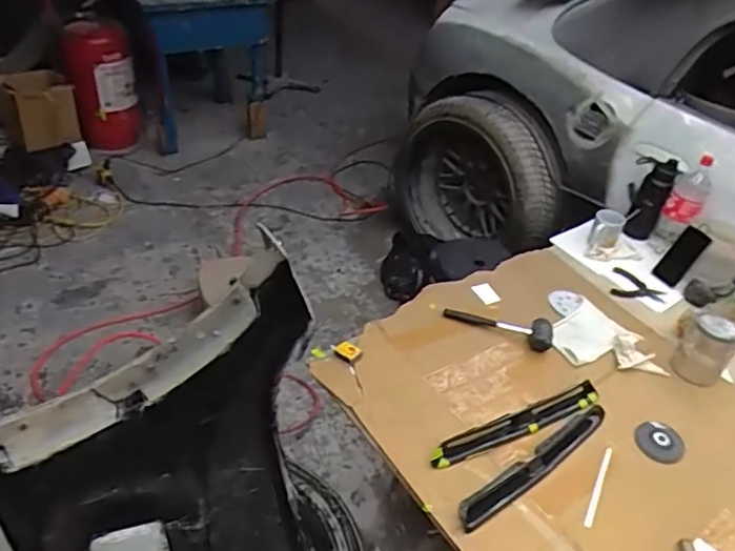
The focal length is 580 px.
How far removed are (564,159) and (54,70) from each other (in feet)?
6.684

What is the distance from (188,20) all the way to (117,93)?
0.489 m

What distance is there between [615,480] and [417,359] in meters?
0.448

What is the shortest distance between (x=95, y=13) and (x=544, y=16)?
5.793 ft

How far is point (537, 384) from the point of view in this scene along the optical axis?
4.130 feet

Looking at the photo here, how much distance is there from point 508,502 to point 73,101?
2.442m

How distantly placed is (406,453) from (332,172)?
206.3cm

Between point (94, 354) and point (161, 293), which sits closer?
point (94, 354)

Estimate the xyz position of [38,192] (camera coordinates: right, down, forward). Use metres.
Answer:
(-1.302, -0.327, 2.316)

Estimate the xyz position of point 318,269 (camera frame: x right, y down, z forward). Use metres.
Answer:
(-0.199, -0.023, 2.351)

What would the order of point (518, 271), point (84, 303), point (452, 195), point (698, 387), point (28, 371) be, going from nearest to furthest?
point (698, 387) → point (518, 271) → point (28, 371) → point (84, 303) → point (452, 195)

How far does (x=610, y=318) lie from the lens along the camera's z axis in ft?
4.769

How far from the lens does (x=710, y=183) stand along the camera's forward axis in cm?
159.7

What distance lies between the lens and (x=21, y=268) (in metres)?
2.134

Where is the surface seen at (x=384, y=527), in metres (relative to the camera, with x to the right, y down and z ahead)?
(0.045, 0.671, 1.557)

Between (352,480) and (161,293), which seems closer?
(352,480)

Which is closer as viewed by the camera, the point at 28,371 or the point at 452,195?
the point at 28,371

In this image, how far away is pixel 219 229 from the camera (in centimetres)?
245.0

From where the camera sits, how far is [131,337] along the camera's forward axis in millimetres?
1846

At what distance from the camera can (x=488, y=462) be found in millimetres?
1089

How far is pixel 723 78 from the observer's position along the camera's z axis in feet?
5.956

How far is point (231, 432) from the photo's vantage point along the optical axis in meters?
1.018

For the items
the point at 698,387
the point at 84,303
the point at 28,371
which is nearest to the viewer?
the point at 698,387
